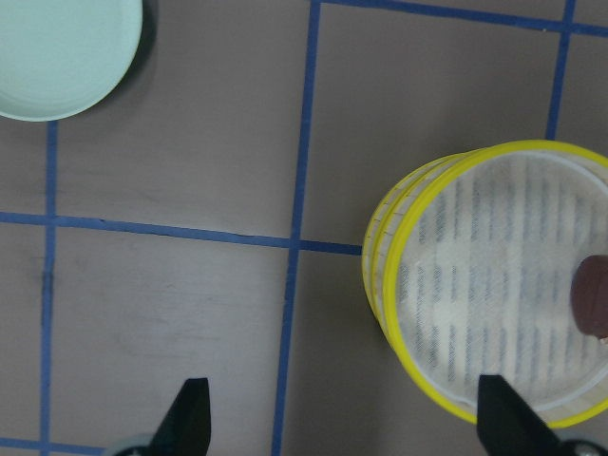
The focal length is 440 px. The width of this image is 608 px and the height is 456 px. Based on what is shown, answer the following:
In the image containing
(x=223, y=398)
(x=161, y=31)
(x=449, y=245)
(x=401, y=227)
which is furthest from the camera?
(x=223, y=398)

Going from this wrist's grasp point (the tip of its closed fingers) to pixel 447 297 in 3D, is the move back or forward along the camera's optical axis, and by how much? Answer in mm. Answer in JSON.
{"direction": "forward", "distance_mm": 197}

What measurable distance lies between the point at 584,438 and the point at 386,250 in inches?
13.30

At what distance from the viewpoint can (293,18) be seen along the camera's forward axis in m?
0.421

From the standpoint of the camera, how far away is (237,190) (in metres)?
0.435

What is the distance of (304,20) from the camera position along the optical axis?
1.383ft

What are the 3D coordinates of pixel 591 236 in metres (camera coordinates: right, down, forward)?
(0.229, 0.007, 0.354)

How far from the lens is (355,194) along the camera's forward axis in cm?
43.8

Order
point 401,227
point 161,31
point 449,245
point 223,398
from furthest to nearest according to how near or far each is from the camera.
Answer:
point 223,398 → point 161,31 → point 449,245 → point 401,227

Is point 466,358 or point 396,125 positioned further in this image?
point 396,125

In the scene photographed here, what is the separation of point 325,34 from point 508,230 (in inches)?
9.74

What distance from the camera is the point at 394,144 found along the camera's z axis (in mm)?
434

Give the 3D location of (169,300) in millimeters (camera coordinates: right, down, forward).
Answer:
(-140, 74, 443)

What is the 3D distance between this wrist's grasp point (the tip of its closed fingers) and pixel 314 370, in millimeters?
306

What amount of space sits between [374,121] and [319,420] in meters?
0.311

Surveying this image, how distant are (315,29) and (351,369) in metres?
0.340

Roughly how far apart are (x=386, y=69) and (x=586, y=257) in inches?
9.54

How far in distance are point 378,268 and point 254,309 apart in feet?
0.505

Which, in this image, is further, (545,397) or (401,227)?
(545,397)

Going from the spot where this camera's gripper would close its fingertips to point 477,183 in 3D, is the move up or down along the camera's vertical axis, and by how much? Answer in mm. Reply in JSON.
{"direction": "up", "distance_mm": 93}

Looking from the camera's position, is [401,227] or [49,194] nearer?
[401,227]

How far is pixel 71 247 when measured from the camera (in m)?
0.436

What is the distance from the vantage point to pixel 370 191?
43.8cm

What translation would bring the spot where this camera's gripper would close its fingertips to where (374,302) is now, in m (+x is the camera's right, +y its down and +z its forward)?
(0.045, 0.005, 0.212)

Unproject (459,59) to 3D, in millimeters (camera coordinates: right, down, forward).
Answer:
(147, -164, 428)

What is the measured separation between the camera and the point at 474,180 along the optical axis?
1.137 ft

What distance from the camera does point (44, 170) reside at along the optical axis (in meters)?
0.429
